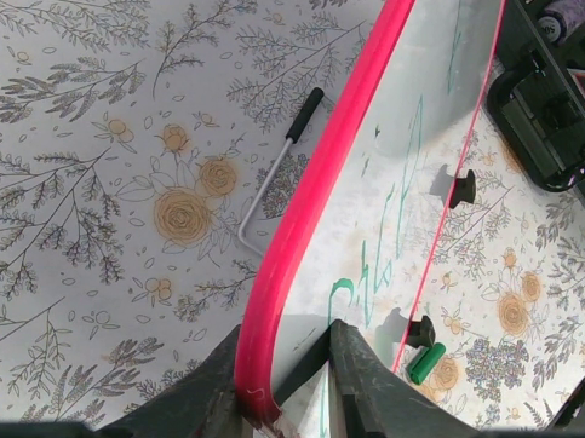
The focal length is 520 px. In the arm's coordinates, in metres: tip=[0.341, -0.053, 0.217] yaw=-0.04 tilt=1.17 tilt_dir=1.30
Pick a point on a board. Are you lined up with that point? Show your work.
Board: at (343, 266)
Going straight down, the gripper lands at: (149, 370)
Offset right in the image ~ 0.002 m
Offset up in the image ~ 0.017 m
Image right, in the arm's axes = (cos(yaw), sin(yaw)) = (cos(-0.04), sin(-0.04)) = (0.999, -0.040)
Image up, in the arm's axes = (-sin(yaw), cos(yaw)) = (0.040, 0.999)
Move = offset right * image right + offset up * image up = 0.002 * (0.999, -0.040) + 0.017 * (0.040, 0.999) = (0.003, 0.017) m
Target = tip + move = (0.341, -0.053) + (0.003, 0.017) = (0.344, -0.036) m
Length of the move = sqrt(0.003**2 + 0.017**2) = 0.017 m
Lined up (within 0.02 m)? 0.017 < 0.02, so yes
